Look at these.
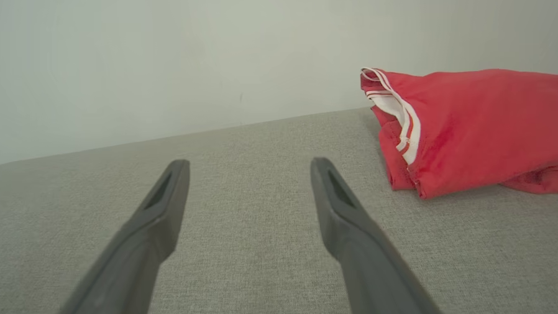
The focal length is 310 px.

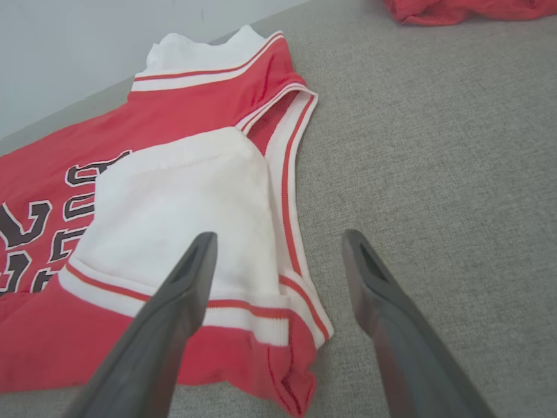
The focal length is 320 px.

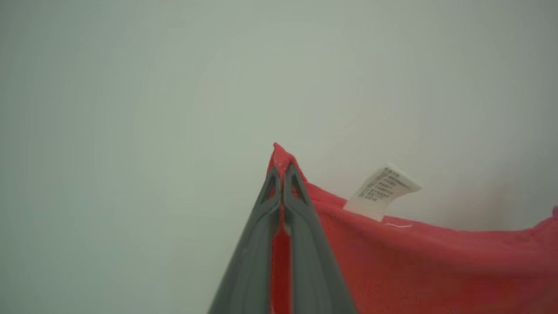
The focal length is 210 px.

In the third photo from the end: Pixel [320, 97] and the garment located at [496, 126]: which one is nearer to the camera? The garment located at [496, 126]
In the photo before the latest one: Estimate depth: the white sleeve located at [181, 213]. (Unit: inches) 6.4 inches
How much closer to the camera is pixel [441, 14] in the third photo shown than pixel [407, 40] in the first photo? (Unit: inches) 8.2 inches
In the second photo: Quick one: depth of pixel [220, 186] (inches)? 6.6 inches
